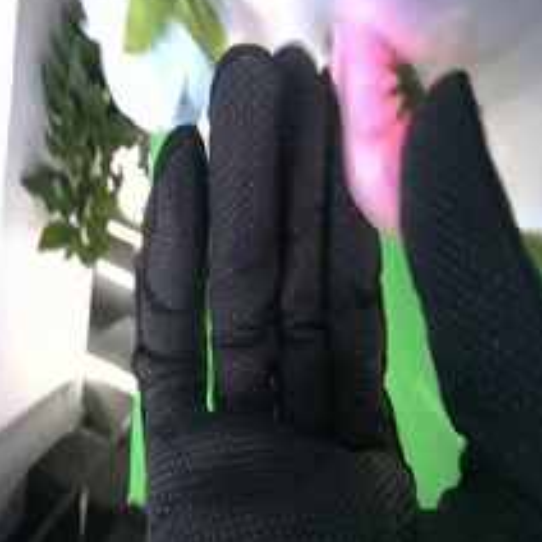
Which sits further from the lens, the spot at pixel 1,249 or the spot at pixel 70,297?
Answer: the spot at pixel 70,297
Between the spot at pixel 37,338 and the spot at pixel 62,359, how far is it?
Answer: approx. 1.1 feet
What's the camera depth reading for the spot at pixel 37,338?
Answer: approx. 8.6 feet
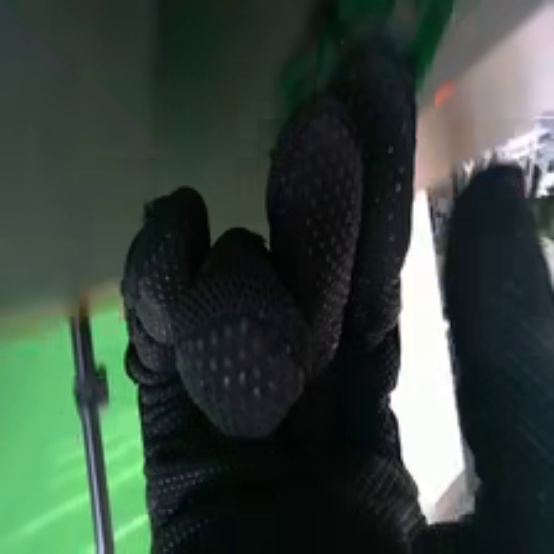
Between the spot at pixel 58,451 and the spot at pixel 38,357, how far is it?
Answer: approx. 0.7 feet
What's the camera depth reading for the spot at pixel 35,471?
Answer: approx. 3.1 feet
